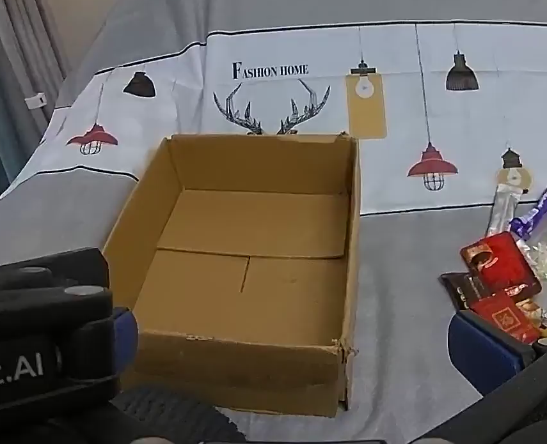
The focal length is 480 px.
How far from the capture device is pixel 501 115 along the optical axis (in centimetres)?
71.6

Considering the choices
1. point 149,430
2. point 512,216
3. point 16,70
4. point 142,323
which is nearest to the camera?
point 149,430

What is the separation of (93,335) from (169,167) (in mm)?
640

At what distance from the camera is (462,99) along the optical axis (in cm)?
72.8

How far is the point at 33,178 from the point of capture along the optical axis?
0.617m

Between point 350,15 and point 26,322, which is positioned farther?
point 350,15

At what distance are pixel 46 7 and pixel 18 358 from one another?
4.285 feet

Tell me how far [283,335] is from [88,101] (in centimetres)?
51.8

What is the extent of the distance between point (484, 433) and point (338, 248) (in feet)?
1.900

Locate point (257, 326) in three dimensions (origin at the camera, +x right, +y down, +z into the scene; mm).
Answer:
(-20, 126, 566)

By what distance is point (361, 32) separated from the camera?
2.465 ft

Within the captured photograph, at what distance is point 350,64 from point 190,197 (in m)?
0.340

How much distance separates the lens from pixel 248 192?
73.8 cm

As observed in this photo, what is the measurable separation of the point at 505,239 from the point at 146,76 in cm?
64.9

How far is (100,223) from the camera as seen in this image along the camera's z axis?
0.576 metres

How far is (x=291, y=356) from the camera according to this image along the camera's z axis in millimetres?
432

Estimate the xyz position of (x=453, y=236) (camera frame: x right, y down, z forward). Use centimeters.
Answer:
(25.7, 2.2, 65.2)

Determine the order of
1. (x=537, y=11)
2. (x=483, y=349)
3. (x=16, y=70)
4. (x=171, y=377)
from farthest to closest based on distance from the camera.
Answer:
(x=16, y=70) > (x=537, y=11) > (x=171, y=377) > (x=483, y=349)

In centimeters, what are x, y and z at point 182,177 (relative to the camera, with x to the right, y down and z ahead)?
(-14.4, -6.9, 74.2)

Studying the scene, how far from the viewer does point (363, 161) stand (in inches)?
29.47

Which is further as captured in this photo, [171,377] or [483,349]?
[171,377]

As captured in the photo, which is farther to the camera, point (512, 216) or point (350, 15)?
point (350, 15)

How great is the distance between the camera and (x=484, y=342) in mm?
108
